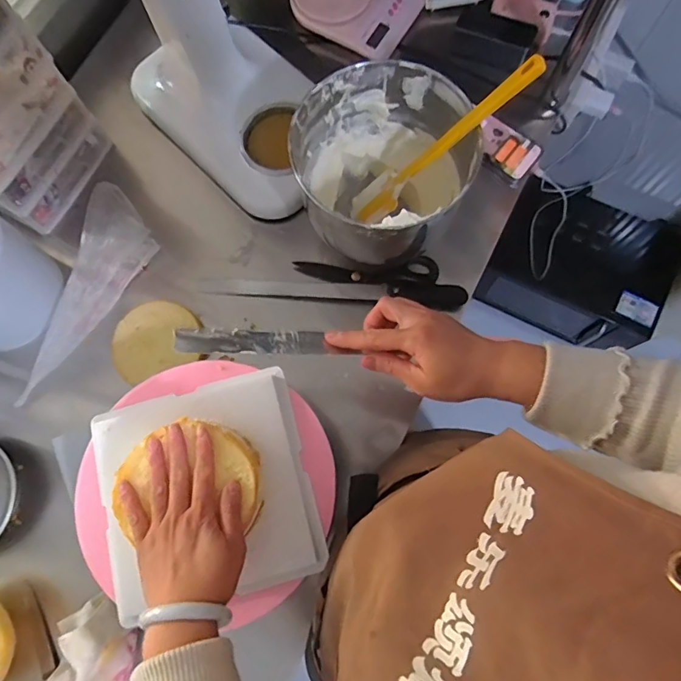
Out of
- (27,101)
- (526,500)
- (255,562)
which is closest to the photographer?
(526,500)

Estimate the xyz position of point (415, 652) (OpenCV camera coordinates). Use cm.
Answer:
(4.7, 19.4, 29.7)

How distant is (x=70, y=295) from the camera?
0.70m

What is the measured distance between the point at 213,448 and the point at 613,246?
1306mm

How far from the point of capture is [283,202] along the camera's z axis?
740mm

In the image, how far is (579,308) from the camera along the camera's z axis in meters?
1.21

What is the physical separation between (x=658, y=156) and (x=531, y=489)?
3.742 ft

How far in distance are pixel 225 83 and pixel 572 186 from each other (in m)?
0.95

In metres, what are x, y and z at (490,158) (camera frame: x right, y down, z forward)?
(0.234, -0.285, 0.749)

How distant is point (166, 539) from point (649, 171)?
1347 millimetres

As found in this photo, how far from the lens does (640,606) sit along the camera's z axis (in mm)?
229

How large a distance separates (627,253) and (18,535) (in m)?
1.53

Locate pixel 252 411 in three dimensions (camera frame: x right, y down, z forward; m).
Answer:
(-0.101, 0.081, 0.548)

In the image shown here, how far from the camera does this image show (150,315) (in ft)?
2.32

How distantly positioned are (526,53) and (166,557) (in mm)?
856

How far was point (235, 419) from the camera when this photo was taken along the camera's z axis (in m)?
0.55

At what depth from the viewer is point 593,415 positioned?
0.41 m

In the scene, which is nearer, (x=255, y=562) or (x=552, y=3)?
(x=255, y=562)

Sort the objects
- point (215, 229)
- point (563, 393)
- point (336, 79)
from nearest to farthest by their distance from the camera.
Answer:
point (563, 393)
point (336, 79)
point (215, 229)

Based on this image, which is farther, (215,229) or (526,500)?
(215,229)

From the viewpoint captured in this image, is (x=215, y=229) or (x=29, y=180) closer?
(x=29, y=180)

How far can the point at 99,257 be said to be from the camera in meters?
0.70

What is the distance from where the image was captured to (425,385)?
432mm
